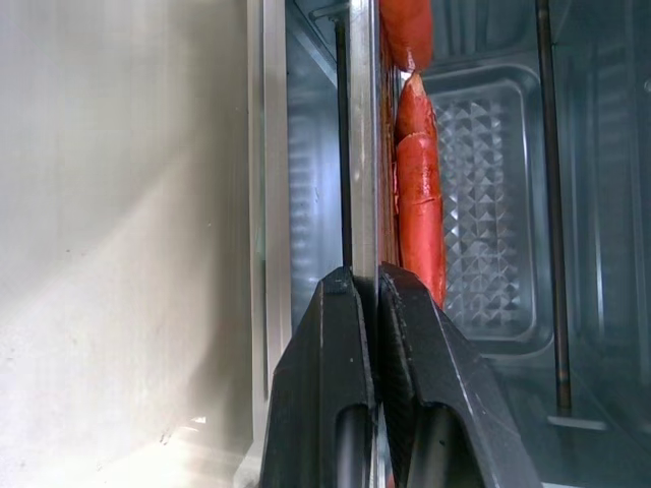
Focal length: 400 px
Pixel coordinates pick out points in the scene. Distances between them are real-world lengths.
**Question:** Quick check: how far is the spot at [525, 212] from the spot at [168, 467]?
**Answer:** Approx. 9.9 inches.

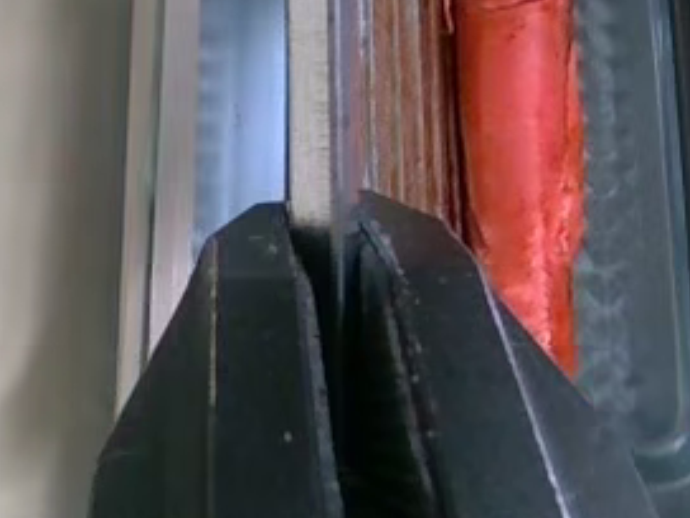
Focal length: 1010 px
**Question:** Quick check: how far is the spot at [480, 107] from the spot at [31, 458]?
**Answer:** Approx. 6.5 inches.

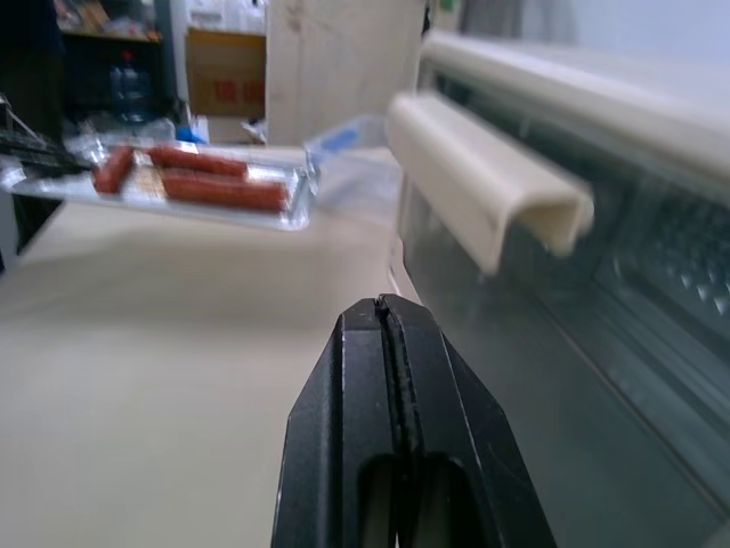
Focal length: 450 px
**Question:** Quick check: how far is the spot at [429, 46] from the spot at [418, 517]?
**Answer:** Approx. 10.3 inches.

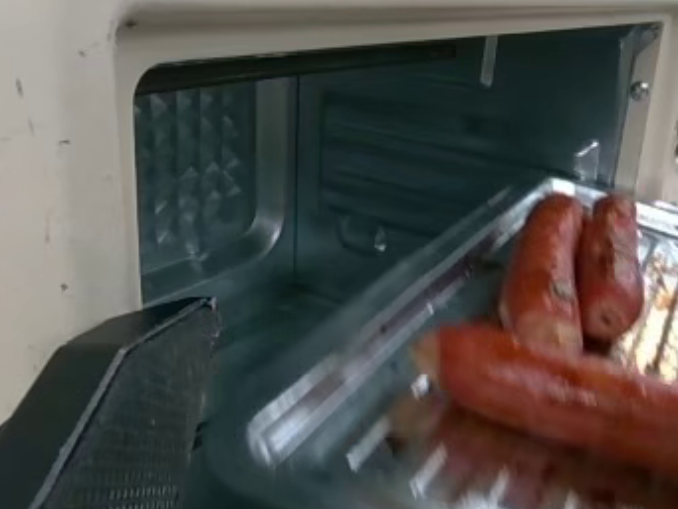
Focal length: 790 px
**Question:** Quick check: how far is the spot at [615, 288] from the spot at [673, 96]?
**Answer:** Approx. 6.1 inches.

